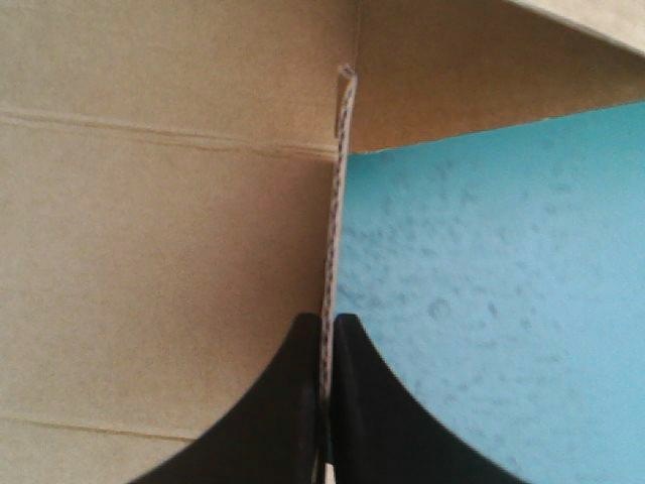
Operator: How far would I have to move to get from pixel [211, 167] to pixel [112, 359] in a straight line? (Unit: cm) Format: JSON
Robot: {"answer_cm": 7.5}
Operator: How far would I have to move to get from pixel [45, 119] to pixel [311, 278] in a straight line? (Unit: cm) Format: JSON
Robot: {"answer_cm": 10.7}
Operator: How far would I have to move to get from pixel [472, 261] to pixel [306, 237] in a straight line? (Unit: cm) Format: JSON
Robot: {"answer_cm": 8.1}
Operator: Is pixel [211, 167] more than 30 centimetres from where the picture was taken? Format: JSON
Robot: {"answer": false}
